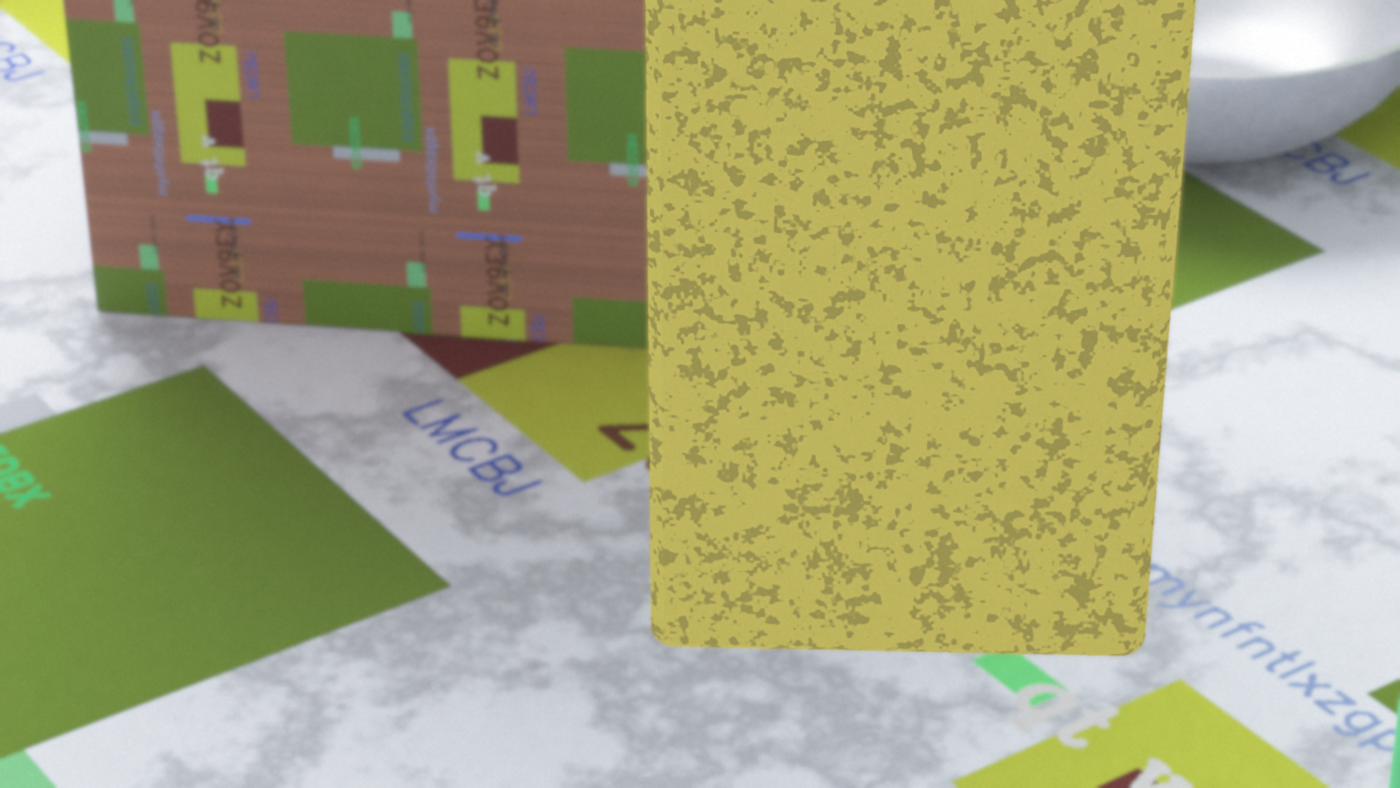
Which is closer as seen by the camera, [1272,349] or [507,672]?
[507,672]

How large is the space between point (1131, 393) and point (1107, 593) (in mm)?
33

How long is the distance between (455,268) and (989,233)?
0.526 m

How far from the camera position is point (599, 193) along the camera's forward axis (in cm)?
96.3

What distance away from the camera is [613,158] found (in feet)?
3.140

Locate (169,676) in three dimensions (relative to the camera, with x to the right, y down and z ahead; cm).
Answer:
(-12.8, 6.8, 85.8)

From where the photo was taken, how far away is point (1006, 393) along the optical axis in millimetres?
480

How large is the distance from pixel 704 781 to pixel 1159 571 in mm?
143

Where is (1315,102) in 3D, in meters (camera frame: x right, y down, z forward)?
(0.179, -0.085, 1.032)

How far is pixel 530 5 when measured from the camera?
937mm

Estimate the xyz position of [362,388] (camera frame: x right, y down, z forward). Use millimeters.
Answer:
(-92, -2, 971)

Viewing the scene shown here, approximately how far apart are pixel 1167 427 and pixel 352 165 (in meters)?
0.232

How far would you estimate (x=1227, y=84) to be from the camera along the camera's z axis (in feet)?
3.348

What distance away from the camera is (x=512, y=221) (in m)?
0.972

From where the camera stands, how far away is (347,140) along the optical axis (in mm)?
966

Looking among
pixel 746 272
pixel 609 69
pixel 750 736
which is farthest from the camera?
pixel 609 69

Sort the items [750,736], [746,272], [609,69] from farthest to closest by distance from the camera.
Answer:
[609,69], [750,736], [746,272]

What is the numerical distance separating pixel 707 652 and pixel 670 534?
0.373 meters

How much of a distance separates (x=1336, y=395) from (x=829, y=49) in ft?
1.756

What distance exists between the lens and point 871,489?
48.9 centimetres

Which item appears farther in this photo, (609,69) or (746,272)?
(609,69)

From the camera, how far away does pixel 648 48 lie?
45.7 cm
